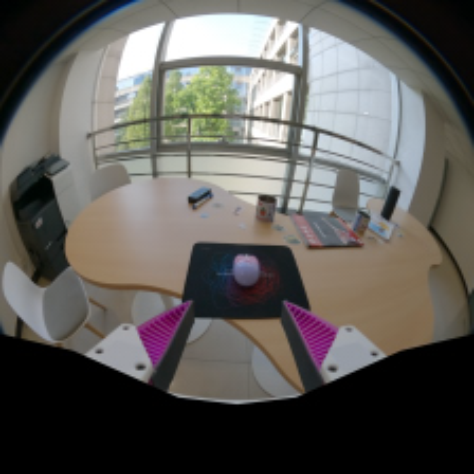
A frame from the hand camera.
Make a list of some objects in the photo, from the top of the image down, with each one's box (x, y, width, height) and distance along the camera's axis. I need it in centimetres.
white chair: [91, 163, 40, 38], 112.3 cm
white chair: [332, 169, 28, 53], 153.5 cm
patterned mug: [256, 195, 21, 27], 65.3 cm
black mouse pad: [182, 243, 127, 77], 42.5 cm
white computer mouse: [233, 254, 27, 32], 42.4 cm
white chair: [131, 292, 81, 51], 112.2 cm

